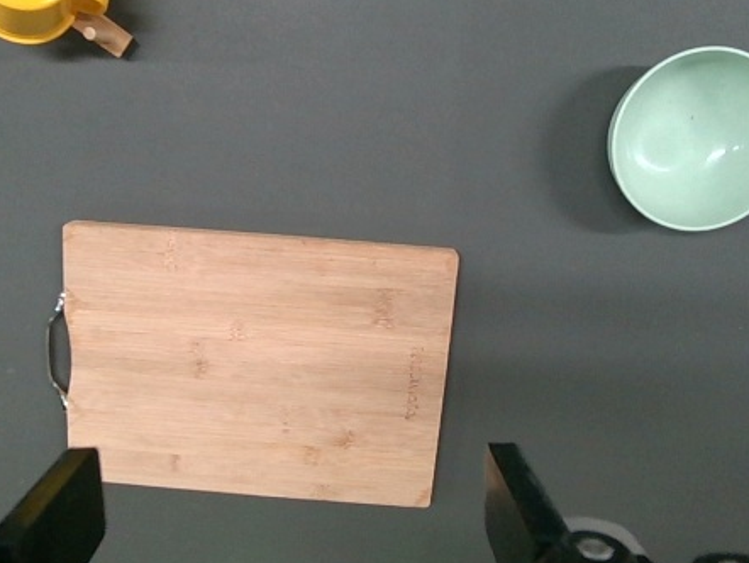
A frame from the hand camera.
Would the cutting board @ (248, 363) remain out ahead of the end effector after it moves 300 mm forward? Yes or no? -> yes
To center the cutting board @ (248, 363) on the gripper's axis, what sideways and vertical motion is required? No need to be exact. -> 68 mm to the left, 81 mm down
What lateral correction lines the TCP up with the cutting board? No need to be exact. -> 68 mm to the left
